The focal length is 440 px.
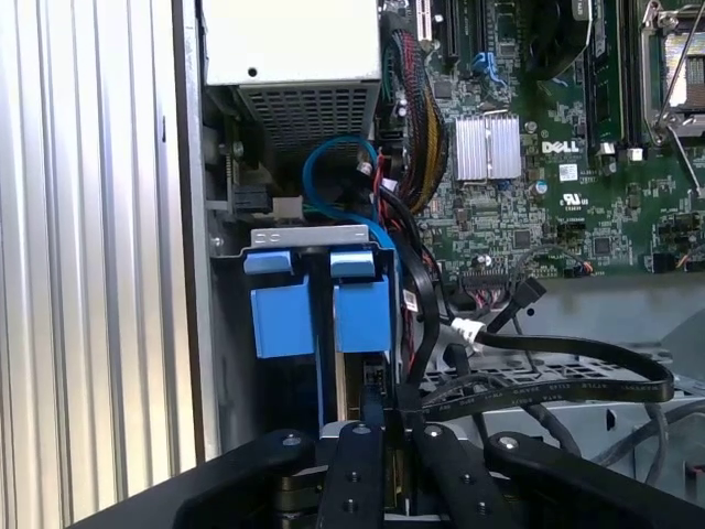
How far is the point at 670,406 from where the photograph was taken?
0.213 metres

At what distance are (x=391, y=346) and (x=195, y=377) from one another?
0.236 feet

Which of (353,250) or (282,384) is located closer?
(353,250)

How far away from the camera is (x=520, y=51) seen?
299 millimetres

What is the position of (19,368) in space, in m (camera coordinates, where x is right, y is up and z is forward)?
(-0.239, -0.071, 0.308)

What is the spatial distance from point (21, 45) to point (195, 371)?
1.016 feet

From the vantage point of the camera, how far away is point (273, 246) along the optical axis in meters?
0.163

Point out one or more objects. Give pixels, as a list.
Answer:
- blue cable (310,174)
- flat black cable (573,385)

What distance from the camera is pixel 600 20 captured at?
280 mm

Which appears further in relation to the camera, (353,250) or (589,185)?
(589,185)

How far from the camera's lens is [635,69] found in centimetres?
29.8

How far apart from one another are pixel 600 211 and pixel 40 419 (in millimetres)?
426

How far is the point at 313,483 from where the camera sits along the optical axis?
0.104m

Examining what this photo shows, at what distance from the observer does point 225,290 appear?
0.169 m

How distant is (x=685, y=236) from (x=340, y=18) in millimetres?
292

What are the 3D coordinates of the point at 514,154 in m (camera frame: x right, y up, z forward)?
(0.109, 0.077, 0.292)

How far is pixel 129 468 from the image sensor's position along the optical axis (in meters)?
0.311

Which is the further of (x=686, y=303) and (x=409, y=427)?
(x=686, y=303)
